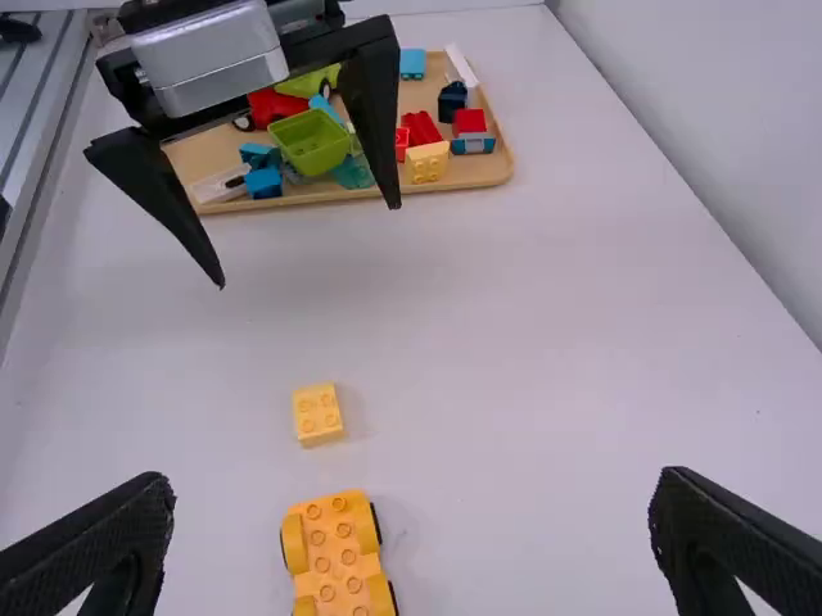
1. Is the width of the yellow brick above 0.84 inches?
Yep
